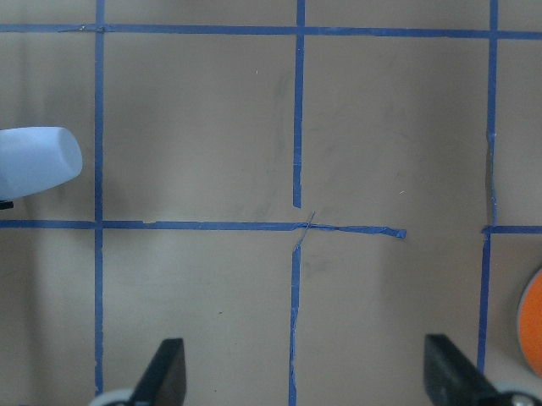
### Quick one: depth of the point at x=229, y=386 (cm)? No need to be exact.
50 centimeters

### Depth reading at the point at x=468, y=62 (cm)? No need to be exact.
48 centimeters

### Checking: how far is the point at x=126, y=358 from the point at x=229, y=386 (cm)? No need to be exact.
13 centimeters

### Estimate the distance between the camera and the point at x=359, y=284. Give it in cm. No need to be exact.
49 centimeters

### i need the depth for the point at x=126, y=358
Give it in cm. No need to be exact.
49 centimeters

